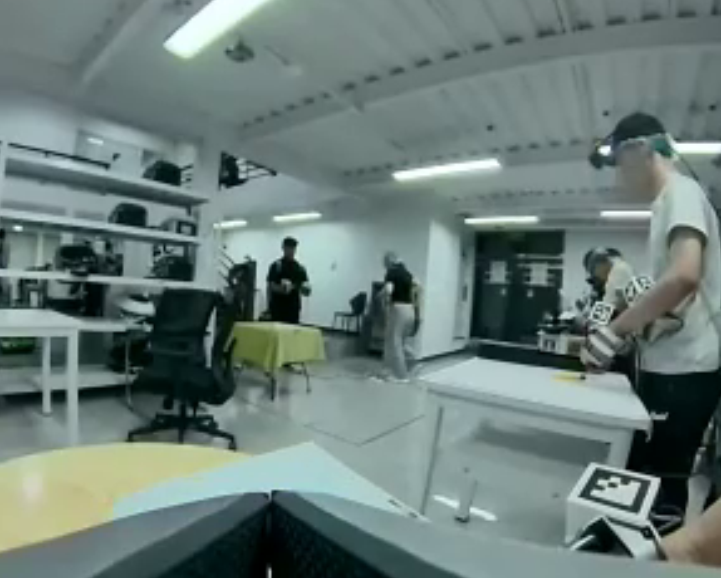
What depth would a depth sensor at the camera report for the spot at x=511, y=162? Reply in plain English. The distance between the lens and the spot at x=511, y=162 is 15.7ft.
What depth would a depth sensor at the camera report for the spot at x=466, y=182? Reply in plain English. The distance between the lens and the spot at x=466, y=182 is 19.0ft.
What depth would a depth sensor at the camera report for the spot at x=368, y=69? Reply in plain English. The distance between the lens and the spot at x=368, y=69 is 10.5ft.
What depth would a depth sensor at the camera report for the spot at x=352, y=425? Reply in plain English. The distance between the lens and the spot at x=352, y=425 is 10.3ft.
What depth would a depth sensor at the camera report for the spot at x=352, y=453? Reply in plain English. The distance between the lens and the spot at x=352, y=453 is 8.4ft.
What depth would a depth sensor at the camera report for the spot at x=337, y=267? Reply in plain English. The distance between the lens and the spot at x=337, y=267 is 20.8ft.
